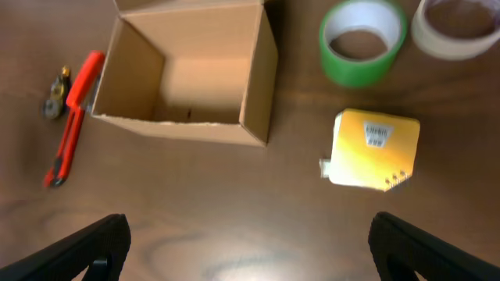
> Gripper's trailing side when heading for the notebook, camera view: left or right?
left
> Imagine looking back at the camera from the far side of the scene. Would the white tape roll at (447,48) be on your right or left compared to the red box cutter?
left
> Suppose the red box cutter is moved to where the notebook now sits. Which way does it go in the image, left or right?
right
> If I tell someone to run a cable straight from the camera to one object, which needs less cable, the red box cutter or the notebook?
the notebook
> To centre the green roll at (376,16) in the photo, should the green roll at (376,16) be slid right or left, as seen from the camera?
left
